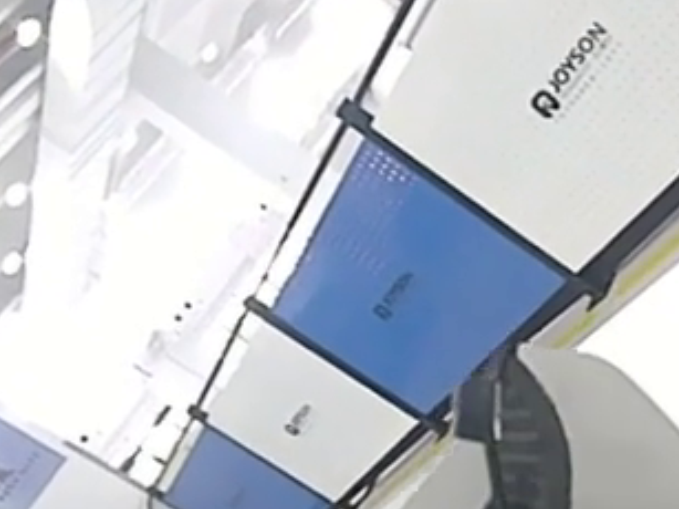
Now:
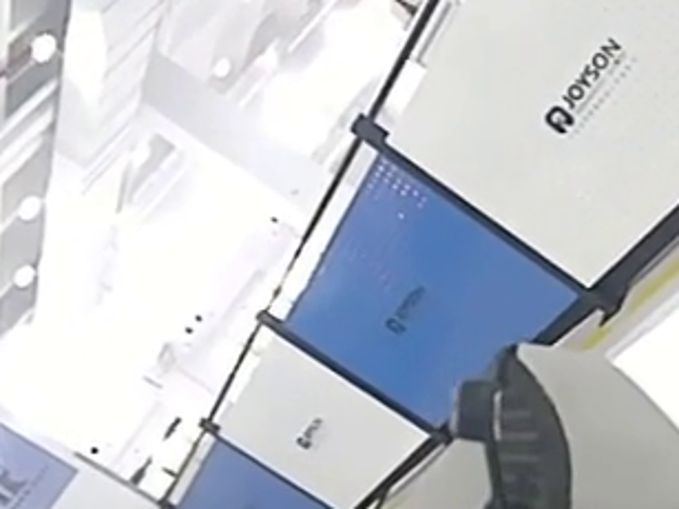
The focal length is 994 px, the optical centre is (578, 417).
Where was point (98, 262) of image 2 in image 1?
[86, 249]
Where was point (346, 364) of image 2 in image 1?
[334, 350]
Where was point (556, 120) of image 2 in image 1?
[542, 105]
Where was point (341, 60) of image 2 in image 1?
[329, 45]
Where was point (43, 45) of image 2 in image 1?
[28, 29]
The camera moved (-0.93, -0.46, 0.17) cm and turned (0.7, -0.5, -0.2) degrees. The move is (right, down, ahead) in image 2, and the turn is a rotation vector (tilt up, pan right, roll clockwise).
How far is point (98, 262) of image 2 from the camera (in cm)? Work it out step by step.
Match in image 1: (86, 249)
Lens distortion: small
Without the rotation = (86, 249) rotated by (-0.7, 0.5, 0.2) degrees = (98, 260)
Parallax in y = 260 - 262 = -2 px, too small to triangulate
Estimated depth ~ 556.0 cm
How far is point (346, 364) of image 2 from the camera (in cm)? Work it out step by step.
Match in image 1: (334, 350)
Lens distortion: small
Without the rotation = (334, 350) rotated by (-0.7, 0.5, 0.2) degrees = (344, 361)
Parallax in y = 361 - 364 = -3 px, too small to triangulate
Estimated depth ~ 388.7 cm
